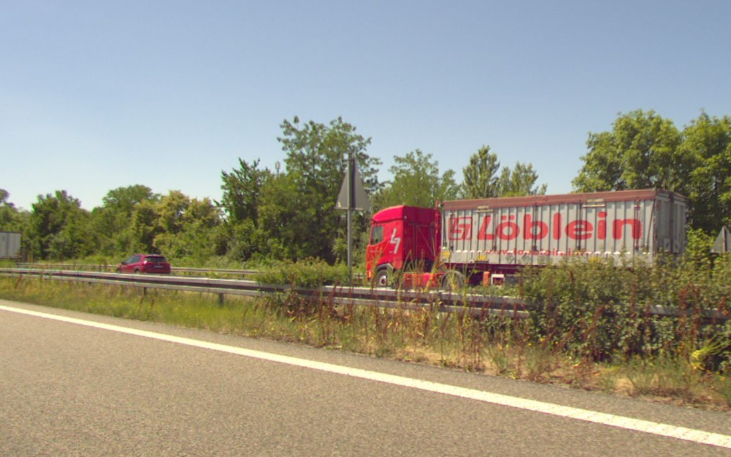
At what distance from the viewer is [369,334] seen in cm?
1103

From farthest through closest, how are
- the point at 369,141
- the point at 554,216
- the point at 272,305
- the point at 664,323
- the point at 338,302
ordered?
the point at 369,141, the point at 554,216, the point at 272,305, the point at 338,302, the point at 664,323

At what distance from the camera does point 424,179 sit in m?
44.7

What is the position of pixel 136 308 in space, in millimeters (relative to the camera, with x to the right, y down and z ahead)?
(-5026, 1743, 15546)

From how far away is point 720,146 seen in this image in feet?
97.8

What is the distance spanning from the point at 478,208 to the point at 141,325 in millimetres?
14394

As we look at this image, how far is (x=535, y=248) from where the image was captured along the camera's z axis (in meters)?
22.9

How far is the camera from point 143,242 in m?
77.0

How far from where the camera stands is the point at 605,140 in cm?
3458

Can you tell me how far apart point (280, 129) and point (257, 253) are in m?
10.7

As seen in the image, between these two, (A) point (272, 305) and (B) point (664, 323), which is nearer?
(B) point (664, 323)

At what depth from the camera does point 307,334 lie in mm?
11544

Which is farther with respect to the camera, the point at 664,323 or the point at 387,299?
the point at 387,299

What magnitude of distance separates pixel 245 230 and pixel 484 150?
2145cm

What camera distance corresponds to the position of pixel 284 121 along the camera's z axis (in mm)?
55274

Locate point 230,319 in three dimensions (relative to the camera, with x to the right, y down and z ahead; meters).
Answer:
(-2.57, 1.71, 13.28)

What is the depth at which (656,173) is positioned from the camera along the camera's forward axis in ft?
102

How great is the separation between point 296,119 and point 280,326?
44.3 meters

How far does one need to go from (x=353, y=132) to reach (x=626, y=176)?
91.7 feet

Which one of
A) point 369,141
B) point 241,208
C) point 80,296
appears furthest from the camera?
point 241,208

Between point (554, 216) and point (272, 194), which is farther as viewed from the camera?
point (272, 194)

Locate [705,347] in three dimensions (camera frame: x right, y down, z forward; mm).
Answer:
(3791, 1294, 6961)

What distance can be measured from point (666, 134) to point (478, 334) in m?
26.1
